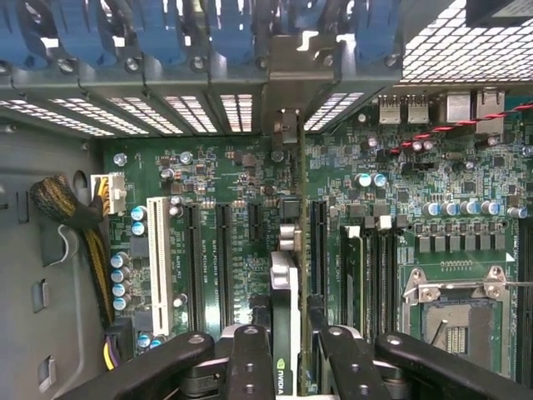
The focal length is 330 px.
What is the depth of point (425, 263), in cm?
22.2
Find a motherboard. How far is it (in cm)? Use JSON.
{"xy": [411, 221], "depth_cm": 22.0}
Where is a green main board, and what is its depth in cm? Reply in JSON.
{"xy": [236, 171], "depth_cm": 21.3}
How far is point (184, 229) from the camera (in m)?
0.212
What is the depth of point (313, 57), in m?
0.103
